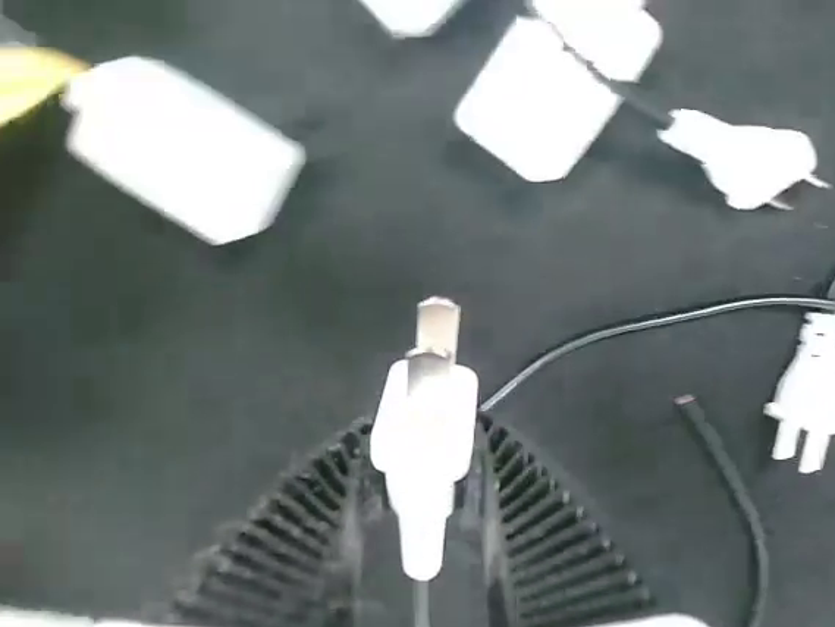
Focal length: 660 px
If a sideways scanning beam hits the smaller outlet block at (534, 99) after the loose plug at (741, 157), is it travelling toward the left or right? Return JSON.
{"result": "left"}

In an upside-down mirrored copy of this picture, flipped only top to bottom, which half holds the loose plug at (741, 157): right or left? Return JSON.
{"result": "right"}

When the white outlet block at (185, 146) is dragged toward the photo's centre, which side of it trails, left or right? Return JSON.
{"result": "left"}

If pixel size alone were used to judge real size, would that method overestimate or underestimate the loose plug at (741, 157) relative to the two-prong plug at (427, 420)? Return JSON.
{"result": "underestimate"}

